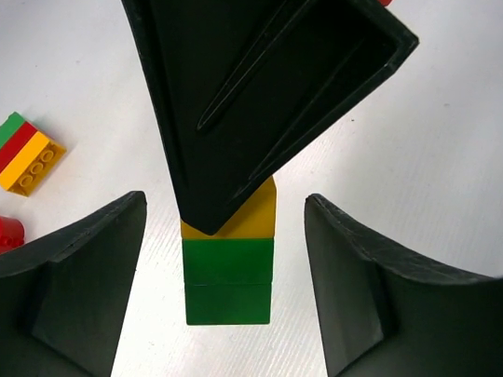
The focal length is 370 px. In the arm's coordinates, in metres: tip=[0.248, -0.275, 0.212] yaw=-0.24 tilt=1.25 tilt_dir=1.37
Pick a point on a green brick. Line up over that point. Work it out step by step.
Green brick: pixel (213, 261)
Going straight down, the gripper lands at: (221, 200)
Offset right in the picture ≈ -0.001 m
Offset up in the picture ≈ -0.025 m
Picture right, in the arm's axes = (cos(yaw), sin(yaw)) = (cos(-0.24), sin(-0.24)) = (0.971, -0.238)
Picture up, in the arm's axes = (-sin(yaw), cos(yaw)) = (0.238, 0.971)
Move = offset right × picture right + offset up × picture up = -0.001 × (0.971, -0.238) + (-0.025) × (0.238, 0.971) = (-0.007, -0.024) m
New position = tip + move = (0.248, -0.275) + (-0.007, -0.024) = (0.241, -0.299) m
Length of the move = √((-0.007)² + (-0.024)²) = 0.025 m
Lined up before the move (within 0.02 m)? 0.025 ≥ 0.02, so no
